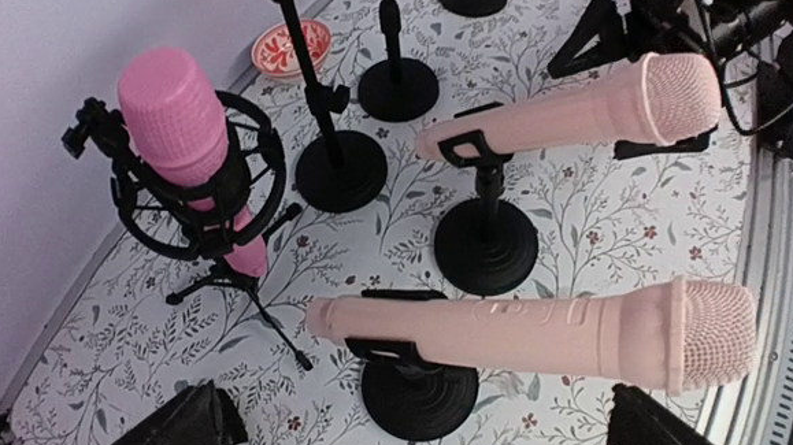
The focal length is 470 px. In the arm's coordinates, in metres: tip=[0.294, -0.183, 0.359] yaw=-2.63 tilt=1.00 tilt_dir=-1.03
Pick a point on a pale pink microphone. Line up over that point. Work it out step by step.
Pale pink microphone: at (677, 336)
Where the gripper would land: (431, 437)
Offset right in the image ≈ 0.095 m
Offset up in the image ≈ 0.024 m
Image right, in the arm's axes = (cos(yaw), sin(yaw)) = (cos(-2.63), sin(-2.63)) = (-0.872, -0.490)
Image up, in the arm's axes = (-sin(yaw), cos(yaw)) = (0.490, -0.872)
Move = offset right × image right + offset up × image up = 0.095 × (-0.872, -0.490) + 0.024 × (0.490, -0.872) = (-0.071, -0.067) m
New position = tip + move = (0.294, -0.183) + (-0.071, -0.067) = (0.223, -0.250) m
Distance to move = √((-0.071)² + (-0.067)²) = 0.098 m
Already lined up (within 0.02 m)? 0.098 ≥ 0.02, so no
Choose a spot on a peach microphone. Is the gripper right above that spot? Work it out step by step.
Peach microphone: at (662, 100)
Where the gripper would land: (431, 437)
Offset right in the image ≈ 0.122 m
Offset up in the image ≈ 0.138 m
Image right, in the arm's axes = (cos(yaw), sin(yaw)) = (cos(-2.63), sin(-2.63)) = (-0.872, -0.490)
Image up, in the arm's axes = (-sin(yaw), cos(yaw)) = (0.490, -0.872)
Move = offset right × image right + offset up × image up = 0.122 × (-0.872, -0.490) + 0.138 × (0.490, -0.872) = (-0.039, -0.180) m
New position = tip + move = (0.294, -0.183) + (-0.039, -0.180) = (0.255, -0.363) m
Distance to move = √((-0.039)² + (-0.180)²) = 0.184 m
Lined up (within 0.02 m)? 0.184 ≥ 0.02, so no
